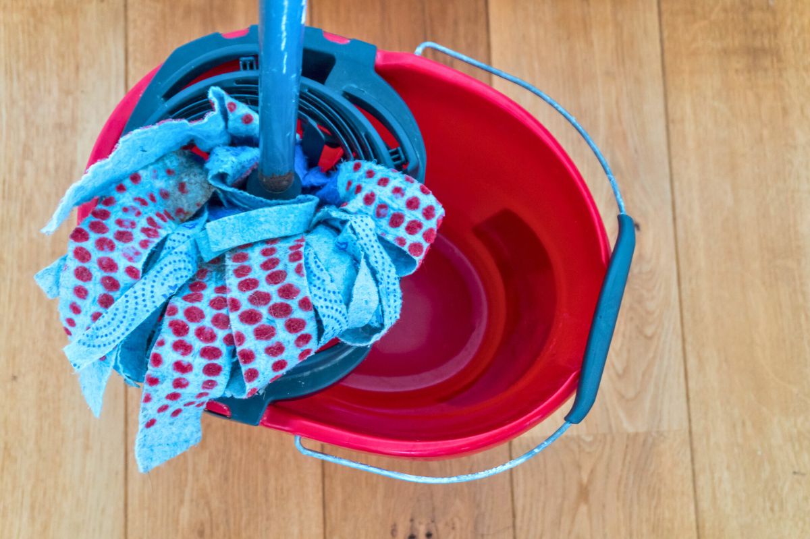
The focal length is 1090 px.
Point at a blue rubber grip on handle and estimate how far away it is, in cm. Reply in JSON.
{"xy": [604, 320], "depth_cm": 61.2}
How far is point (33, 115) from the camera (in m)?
0.813
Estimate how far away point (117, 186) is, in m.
0.592
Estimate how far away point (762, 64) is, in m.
0.857
